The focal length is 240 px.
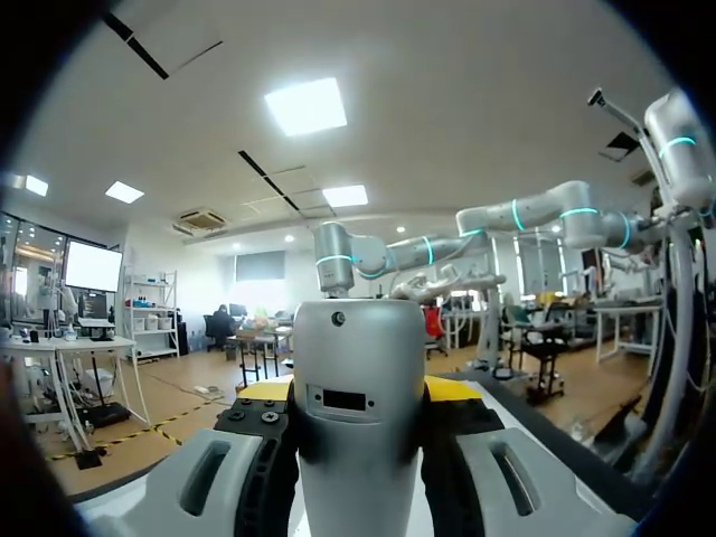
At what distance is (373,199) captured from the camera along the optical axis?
3.576m

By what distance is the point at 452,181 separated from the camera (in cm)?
297.1

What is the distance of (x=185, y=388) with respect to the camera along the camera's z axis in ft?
6.775

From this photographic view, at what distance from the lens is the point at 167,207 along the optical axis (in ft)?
8.990

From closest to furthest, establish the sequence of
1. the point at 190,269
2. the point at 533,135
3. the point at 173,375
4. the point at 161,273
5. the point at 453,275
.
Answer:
the point at 453,275, the point at 533,135, the point at 173,375, the point at 161,273, the point at 190,269

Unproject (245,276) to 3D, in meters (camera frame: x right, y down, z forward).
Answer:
(-2.749, 0.000, 5.050)

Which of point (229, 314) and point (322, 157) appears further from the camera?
point (229, 314)

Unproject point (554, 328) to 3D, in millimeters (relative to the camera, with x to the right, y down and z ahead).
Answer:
(1755, 474, 1621)

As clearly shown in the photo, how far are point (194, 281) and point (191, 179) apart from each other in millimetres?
3039

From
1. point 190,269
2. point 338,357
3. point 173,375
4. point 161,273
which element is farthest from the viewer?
point 190,269

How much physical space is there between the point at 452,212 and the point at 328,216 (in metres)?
2.225

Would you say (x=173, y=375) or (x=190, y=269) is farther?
(x=190, y=269)

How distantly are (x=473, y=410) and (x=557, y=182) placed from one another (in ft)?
13.582

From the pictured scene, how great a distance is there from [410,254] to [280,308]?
15.359 ft

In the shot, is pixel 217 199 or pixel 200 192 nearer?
pixel 200 192

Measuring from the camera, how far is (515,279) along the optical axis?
428.1cm

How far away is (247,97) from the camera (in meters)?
1.328

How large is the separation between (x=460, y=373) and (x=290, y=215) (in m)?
3.910

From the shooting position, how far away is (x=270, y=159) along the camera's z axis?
7.433 ft

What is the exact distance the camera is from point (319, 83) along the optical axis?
129.2 centimetres

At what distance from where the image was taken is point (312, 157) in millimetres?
2364

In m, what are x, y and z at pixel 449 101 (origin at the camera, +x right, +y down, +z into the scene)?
(0.737, -1.514, 1.527)

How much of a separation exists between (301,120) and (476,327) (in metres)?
4.672
